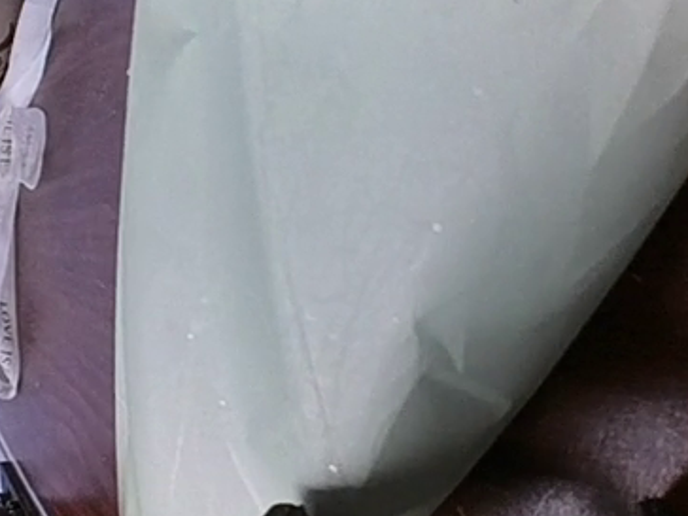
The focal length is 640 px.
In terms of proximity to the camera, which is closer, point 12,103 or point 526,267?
point 526,267

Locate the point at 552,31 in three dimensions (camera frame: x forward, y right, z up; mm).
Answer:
(91, 32, 35)

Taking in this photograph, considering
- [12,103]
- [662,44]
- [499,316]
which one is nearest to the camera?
[662,44]

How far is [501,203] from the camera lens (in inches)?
3.92

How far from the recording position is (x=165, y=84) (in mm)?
180

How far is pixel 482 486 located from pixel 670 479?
40 mm

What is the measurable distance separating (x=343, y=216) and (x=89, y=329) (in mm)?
227

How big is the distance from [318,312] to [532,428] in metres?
0.048

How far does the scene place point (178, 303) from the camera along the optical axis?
17.0 cm

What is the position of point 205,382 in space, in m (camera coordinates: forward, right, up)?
(0.161, -0.036, -0.032)

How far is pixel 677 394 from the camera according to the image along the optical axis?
89 millimetres

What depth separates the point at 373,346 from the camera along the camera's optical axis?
119 mm

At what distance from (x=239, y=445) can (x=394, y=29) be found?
0.101 metres

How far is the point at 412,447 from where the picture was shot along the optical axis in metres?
0.112

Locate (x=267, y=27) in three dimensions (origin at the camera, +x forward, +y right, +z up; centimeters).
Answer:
(14.5, -1.9, 5.4)

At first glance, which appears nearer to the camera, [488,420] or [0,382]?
[488,420]

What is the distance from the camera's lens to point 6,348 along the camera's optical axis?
0.453 m

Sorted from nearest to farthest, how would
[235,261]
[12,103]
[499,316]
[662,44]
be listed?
[662,44] → [499,316] → [235,261] → [12,103]

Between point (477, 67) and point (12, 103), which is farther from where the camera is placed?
point (12, 103)

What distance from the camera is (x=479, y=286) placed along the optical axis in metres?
0.103

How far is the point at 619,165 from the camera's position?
3.35 inches

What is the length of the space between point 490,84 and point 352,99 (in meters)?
0.033

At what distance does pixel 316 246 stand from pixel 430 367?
0.119ft
